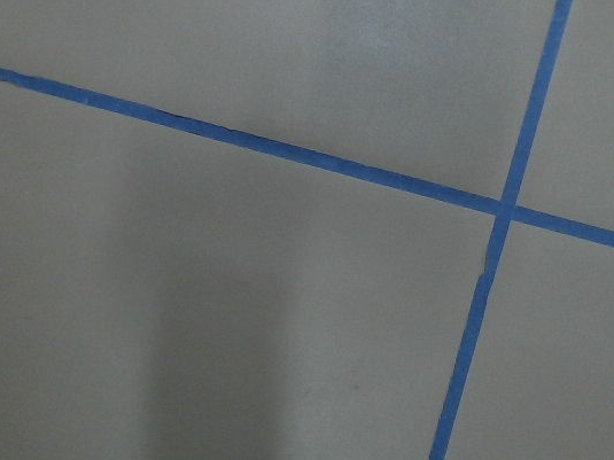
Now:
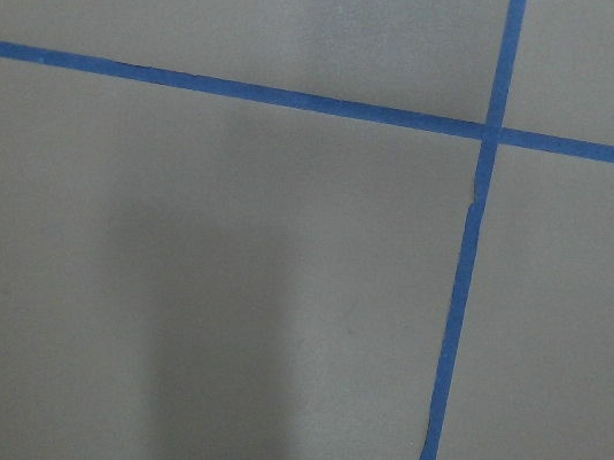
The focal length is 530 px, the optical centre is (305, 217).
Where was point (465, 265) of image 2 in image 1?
[471, 333]
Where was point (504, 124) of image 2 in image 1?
[518, 202]
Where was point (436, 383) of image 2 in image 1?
[434, 443]
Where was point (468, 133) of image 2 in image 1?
[483, 208]
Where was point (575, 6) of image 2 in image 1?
[595, 98]
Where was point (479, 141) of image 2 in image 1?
[493, 216]
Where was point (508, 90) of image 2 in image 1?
[526, 170]
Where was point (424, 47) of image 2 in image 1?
[449, 123]
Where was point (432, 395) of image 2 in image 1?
[429, 454]
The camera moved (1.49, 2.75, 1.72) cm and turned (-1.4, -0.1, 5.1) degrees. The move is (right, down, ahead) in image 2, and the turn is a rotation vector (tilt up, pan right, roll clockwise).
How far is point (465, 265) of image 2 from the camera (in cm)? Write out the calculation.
Same point in image 1: (471, 333)
Lens distortion: small
Corrected for the turn = (471, 333) rotated by (1.4, 0.1, -5.1) degrees = (480, 304)
Parallax in y = 304 − 265 = 39 px
Pixels from centre = 304 − 217 = 87 px
Depth = (focal length × move down − pixels from centre × move ahead) ÷ parallax = (530 × 2.75 − 87 × 1.72) ÷ 39 = (1457.5 − 149.64) ÷ 39 = 1307.86 ÷ 39 = 33.5 cm
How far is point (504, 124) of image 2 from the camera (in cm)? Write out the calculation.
Same point in image 1: (518, 202)
Lens distortion: small
Corrected for the turn = (518, 202) rotated by (1.4, 0.1, -5.1) degrees = (517, 170)
Parallax in y = 170 − 124 = 46 px
Pixels from centre = 170 − 217 = -47 px
Depth = (focal length × move down − pixels from centre × move ahead) ÷ parallax = (530 × 2.75 − (-47) × 1.72) ÷ 46 = (1457.5 − (-80.84)) ÷ 46 = 1538.34 ÷ 46 = 33.4 cm
